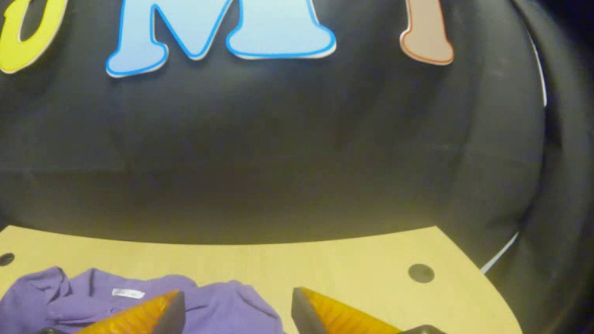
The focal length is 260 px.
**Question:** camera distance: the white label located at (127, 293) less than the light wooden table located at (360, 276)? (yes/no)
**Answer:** yes

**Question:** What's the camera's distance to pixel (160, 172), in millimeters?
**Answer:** 375 millimeters

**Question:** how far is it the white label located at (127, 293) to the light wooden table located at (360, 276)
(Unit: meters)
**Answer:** 0.366 meters

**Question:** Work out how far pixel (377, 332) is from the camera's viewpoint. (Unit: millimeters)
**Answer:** 85 millimeters

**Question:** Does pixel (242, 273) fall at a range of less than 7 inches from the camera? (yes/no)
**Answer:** no

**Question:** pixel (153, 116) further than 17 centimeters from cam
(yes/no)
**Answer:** yes

